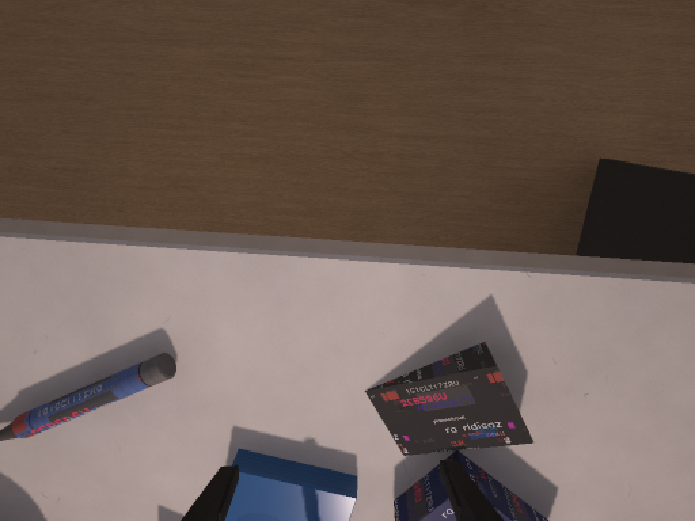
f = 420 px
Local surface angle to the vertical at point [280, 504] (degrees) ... 90 deg
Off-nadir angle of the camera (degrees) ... 19 deg
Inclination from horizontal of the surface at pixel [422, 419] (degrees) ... 18 deg
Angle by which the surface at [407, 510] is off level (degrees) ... 90 deg
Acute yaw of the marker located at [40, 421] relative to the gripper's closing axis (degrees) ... 25 deg
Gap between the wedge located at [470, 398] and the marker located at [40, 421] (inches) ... 4.2 inches
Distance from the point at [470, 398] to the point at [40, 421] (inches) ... 9.6 inches
